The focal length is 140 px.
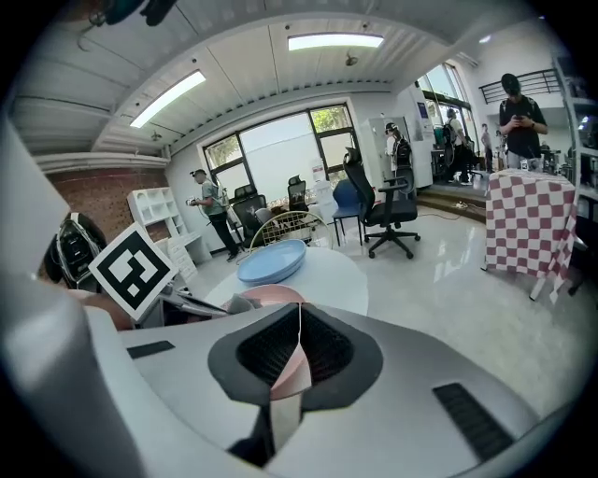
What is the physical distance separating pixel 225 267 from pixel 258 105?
3.186 meters

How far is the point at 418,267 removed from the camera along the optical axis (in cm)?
103.8

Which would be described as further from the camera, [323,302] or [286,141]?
[286,141]

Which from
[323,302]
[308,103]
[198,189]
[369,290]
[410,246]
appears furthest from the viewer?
[198,189]

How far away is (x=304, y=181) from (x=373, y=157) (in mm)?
1487

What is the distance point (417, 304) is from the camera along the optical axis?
759 mm

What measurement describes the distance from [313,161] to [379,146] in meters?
1.318

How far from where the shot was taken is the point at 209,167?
2843 mm

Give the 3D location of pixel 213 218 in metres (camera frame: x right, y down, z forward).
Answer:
(-1.530, -0.251, 2.246)

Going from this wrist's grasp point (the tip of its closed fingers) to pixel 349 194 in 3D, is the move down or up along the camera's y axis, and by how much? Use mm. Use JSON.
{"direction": "up", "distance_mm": 577}

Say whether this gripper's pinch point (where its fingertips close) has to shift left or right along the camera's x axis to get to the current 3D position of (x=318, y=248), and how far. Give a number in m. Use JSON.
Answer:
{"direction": "right", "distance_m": 0.071}

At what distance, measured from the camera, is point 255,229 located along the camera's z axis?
2.047 meters

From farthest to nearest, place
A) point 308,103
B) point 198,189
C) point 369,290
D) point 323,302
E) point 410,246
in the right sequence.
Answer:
point 198,189 → point 308,103 → point 410,246 → point 369,290 → point 323,302

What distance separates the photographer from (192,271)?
2.184 m

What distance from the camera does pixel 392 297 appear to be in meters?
0.901

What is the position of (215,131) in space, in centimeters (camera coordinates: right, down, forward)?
(-182.1, -218.6, 235.6)

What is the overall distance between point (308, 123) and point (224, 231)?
2894 mm

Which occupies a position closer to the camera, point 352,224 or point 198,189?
point 352,224

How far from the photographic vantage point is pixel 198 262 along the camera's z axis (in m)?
2.801

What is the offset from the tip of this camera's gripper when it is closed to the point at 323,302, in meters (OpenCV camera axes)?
(0.056, 0.094, 0.174)

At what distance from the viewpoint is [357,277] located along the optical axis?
31.3cm

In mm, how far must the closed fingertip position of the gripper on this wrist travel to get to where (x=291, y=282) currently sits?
283

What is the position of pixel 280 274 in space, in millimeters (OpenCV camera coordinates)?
(-54, 114, 374)

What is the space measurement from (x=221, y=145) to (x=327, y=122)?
2478 millimetres

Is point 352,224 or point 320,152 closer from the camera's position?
point 352,224

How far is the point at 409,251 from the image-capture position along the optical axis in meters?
1.157

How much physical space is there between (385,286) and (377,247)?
602mm
